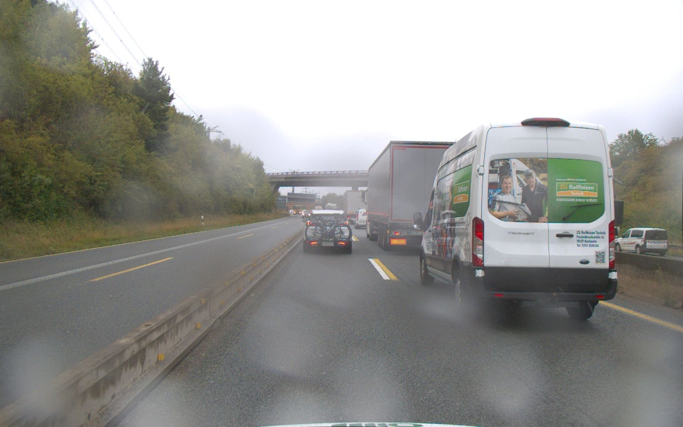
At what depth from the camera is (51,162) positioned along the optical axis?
25606 mm

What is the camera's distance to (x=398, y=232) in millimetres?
20811

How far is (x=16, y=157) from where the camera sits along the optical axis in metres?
23.1

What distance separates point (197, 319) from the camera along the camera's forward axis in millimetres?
6647

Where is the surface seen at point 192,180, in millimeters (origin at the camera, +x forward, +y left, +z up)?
(55587, 14949, 2705)

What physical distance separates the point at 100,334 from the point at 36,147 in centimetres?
2086

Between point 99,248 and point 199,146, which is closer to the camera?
point 99,248

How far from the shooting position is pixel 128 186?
34.2 m

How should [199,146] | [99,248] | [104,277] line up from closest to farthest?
[104,277] < [99,248] < [199,146]

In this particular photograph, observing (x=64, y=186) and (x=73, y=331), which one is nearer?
(x=73, y=331)

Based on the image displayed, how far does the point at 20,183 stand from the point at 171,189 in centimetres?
1834

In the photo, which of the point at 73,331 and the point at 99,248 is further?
the point at 99,248

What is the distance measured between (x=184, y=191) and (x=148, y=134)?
569 centimetres

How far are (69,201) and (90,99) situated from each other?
12707 millimetres

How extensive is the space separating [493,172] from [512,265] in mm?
1191

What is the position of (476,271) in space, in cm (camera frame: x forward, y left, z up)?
(772, -174, -78)

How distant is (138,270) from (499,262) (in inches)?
394

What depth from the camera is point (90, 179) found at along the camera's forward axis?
104ft

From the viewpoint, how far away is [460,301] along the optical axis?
8.73 m

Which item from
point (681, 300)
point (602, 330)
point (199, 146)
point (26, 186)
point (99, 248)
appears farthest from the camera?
point (199, 146)

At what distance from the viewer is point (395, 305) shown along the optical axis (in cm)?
956

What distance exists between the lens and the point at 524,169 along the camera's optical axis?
7.56 metres

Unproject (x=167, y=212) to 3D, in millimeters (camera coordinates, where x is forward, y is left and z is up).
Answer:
(43648, 13651, -198)
